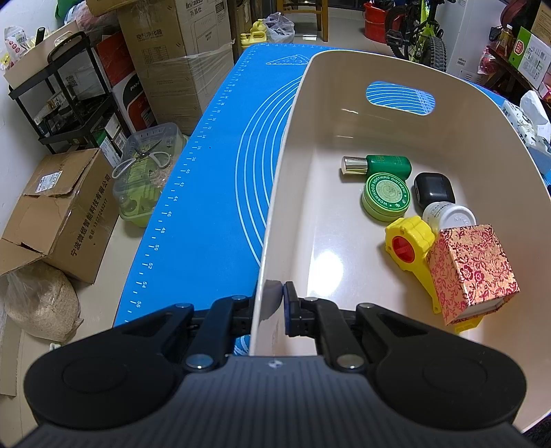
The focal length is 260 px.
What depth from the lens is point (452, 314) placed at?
0.436 ft

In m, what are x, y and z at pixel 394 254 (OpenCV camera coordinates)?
(0.101, 0.026, 0.205)

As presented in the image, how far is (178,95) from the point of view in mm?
824

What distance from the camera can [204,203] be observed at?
26.0cm

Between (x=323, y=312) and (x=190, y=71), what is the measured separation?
899 millimetres

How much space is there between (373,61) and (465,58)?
4.666ft

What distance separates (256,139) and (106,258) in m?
0.719

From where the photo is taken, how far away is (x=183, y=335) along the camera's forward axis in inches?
2.98

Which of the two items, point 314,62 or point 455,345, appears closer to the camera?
point 455,345

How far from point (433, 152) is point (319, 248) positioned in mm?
191

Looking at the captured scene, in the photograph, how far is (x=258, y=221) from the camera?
24.7 centimetres

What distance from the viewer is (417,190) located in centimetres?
24.4

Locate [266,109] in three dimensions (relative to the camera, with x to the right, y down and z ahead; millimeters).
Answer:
(-16, -162, 340)

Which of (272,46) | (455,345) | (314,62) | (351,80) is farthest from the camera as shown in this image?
(272,46)

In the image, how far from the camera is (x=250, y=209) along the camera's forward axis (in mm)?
254

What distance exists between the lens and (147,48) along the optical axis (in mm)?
641

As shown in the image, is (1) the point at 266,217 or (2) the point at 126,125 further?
(2) the point at 126,125

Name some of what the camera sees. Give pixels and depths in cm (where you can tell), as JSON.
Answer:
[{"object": "green ointment tin", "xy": [386, 195], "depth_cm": 23.0}, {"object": "beige bin", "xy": [293, 138]}, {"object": "white jar", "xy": [449, 216], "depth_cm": 17.1}, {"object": "floral box", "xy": [472, 272], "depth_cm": 13.0}, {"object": "green bottle", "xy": [386, 164], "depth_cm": 24.5}, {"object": "black case", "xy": [433, 190], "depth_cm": 22.9}]
